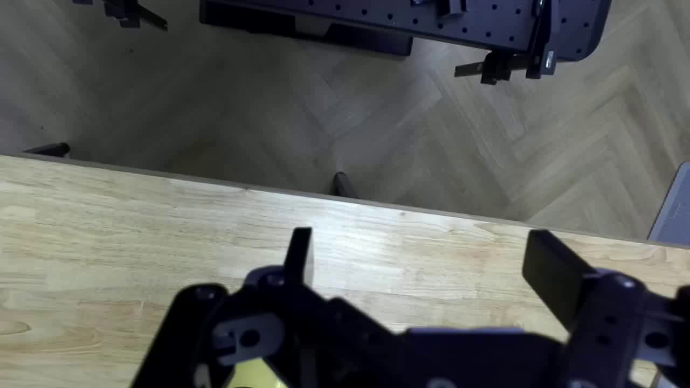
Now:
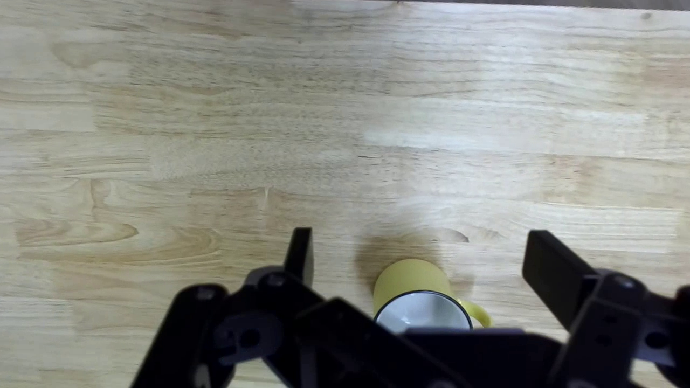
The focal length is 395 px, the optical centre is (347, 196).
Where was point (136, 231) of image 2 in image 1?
[29, 328]
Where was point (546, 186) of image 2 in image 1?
hidden
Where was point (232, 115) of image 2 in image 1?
[118, 250]
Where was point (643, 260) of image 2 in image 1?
hidden
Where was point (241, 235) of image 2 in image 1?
[119, 333]
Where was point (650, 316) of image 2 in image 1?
on the gripper
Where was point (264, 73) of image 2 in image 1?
[146, 224]
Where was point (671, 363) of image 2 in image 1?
on the gripper
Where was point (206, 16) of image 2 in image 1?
[103, 184]
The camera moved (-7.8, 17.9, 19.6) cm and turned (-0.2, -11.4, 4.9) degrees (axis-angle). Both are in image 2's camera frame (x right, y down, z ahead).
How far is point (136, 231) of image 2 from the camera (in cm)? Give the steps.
Match in image 1: (29, 328)
Lens distortion: small
With the camera's turn undone = (29, 328) rotated by (0.2, 11.4, -4.9) degrees = (152, 331)
Parallax in y = 331 - 231 = 100 px
Pixels from centre = 331 - 196 = 135 px
Depth = (focal length × move down - pixels from centre × move ahead) / parallax = (395 × 17.9 - 135 × 19.6) / 100 = (7070.5 - 2646) / 100 = 4424.5 / 100 = 44.2 cm
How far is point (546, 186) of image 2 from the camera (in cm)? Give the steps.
Match in image 1: hidden, so can't triangulate
Depth ≈ 41.5 cm
